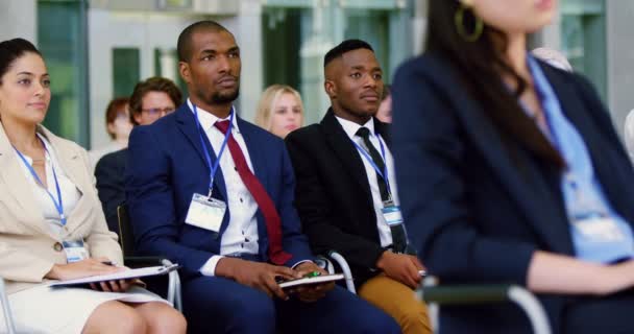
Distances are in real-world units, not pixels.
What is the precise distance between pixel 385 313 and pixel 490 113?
4.16m

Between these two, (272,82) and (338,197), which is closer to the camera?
(338,197)

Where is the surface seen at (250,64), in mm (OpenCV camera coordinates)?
(-637, -988, 18240)

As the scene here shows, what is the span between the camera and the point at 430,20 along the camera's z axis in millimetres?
4260

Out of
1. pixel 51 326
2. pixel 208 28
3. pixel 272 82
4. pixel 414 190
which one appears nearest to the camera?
pixel 414 190

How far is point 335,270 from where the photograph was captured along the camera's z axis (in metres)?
8.99

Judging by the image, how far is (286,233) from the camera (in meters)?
8.70

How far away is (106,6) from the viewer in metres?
17.0

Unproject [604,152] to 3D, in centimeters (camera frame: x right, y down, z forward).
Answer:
(67, -3, 439)

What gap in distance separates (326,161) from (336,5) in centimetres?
1009

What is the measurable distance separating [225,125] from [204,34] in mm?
466

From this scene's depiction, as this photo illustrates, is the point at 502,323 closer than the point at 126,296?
Yes

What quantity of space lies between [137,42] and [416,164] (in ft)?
44.7

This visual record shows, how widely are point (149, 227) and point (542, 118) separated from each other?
4015 millimetres

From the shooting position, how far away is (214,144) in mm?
8526

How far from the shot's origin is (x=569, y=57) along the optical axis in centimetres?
2000

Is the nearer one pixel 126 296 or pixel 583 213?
pixel 583 213

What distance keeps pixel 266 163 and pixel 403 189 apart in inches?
181

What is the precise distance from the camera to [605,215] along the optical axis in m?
4.16

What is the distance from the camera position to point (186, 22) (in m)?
17.8

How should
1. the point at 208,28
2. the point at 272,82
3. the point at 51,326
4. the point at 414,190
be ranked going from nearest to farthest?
1. the point at 414,190
2. the point at 51,326
3. the point at 208,28
4. the point at 272,82

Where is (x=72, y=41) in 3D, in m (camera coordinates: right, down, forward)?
(-2.15, -1.11, 16.68)

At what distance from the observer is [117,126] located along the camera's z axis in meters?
13.8
